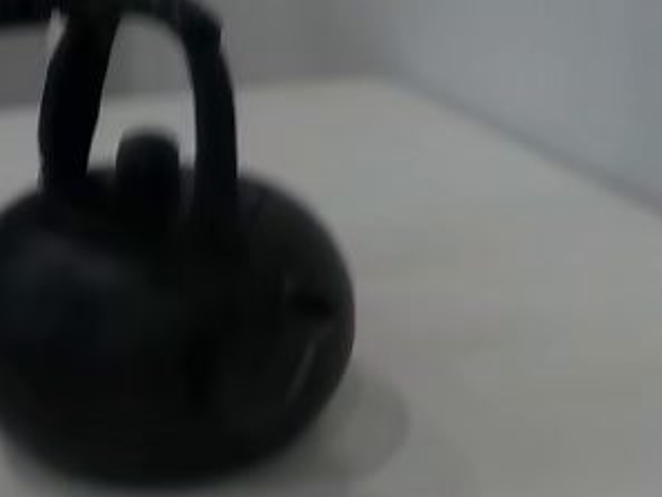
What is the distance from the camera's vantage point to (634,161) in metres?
0.671

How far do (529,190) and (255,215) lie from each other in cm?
29.2

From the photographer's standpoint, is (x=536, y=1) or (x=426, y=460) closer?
(x=426, y=460)

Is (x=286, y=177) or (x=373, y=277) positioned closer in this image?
(x=373, y=277)

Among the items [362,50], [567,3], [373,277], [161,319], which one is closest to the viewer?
[161,319]

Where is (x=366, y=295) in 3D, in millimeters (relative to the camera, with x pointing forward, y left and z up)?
(566, -15, -20)

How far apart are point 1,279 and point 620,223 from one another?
1.075 ft

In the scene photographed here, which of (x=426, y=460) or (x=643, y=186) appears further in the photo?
(x=643, y=186)

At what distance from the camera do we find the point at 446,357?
512 mm

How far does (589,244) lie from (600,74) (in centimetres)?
11.0

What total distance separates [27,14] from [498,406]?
209 millimetres

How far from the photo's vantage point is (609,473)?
0.435m

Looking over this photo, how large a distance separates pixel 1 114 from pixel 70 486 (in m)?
0.428

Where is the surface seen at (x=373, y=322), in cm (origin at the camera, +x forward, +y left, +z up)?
(54.3, -1.7, -3.0)

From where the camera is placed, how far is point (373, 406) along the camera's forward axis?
478 mm

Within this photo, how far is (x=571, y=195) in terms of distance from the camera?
0.677 metres

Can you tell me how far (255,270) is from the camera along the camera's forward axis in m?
0.404

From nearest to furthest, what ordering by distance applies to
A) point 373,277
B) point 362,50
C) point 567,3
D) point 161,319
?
point 161,319 < point 373,277 < point 567,3 < point 362,50

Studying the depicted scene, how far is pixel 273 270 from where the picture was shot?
16.06 inches

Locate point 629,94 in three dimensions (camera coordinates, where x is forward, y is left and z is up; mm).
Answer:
(664, -148, 76)

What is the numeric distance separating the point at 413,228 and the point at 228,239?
0.241 metres

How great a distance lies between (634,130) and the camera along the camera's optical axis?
666mm

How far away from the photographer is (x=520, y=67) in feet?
2.448
